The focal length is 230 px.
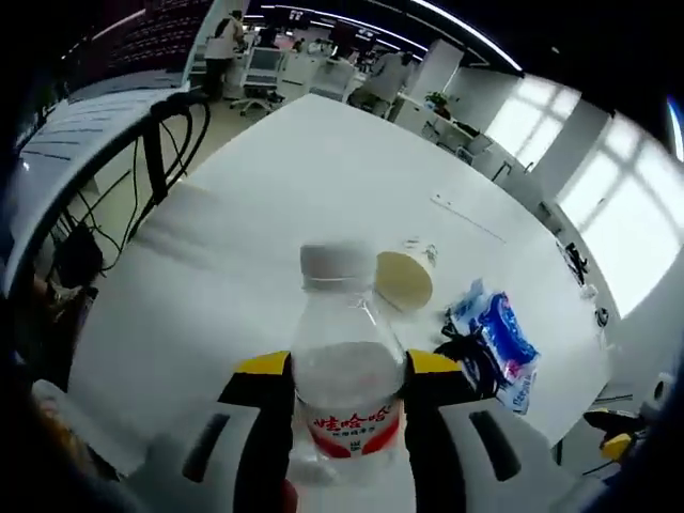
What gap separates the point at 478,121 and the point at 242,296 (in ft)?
17.906

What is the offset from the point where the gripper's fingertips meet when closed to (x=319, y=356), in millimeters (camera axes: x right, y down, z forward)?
(-8, -13, -48)

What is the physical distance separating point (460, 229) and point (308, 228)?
34.2 centimetres

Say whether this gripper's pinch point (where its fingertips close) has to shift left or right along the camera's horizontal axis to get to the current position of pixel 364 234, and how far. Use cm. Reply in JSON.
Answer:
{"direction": "right", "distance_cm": 2.6}

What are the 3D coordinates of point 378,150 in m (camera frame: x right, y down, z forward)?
(0.084, -0.289, 0.574)

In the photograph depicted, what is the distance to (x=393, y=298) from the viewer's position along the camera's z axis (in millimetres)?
254

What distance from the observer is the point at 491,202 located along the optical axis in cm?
71.7

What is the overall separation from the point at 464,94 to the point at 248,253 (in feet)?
21.021

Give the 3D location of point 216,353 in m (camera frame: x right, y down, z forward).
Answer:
(-0.116, 0.086, 0.159)

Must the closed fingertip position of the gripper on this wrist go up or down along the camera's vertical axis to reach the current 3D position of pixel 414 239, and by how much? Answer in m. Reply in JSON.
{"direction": "up", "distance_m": 0.069}

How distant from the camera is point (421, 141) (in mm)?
861

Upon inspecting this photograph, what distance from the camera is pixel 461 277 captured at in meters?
0.347

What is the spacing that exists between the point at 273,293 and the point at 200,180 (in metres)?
0.219

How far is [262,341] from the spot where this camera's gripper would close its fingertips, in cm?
10.0

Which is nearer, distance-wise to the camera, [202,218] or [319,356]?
[319,356]

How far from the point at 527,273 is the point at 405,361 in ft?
2.045

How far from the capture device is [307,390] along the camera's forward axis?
0.081 meters

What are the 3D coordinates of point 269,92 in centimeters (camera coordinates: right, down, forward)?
(-104.1, -214.6, 228.4)

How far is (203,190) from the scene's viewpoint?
0.265 meters

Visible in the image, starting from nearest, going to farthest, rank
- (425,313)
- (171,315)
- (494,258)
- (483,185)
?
(171,315) → (425,313) → (494,258) → (483,185)

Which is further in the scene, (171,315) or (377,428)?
(171,315)

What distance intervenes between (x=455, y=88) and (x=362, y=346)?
21.553 feet

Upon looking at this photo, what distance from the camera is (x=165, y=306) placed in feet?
0.525

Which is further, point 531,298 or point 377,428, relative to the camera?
point 531,298

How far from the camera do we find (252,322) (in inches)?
7.53

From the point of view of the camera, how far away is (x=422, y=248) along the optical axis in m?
0.251

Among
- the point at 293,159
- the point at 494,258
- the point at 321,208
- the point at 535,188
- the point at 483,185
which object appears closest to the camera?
the point at 321,208
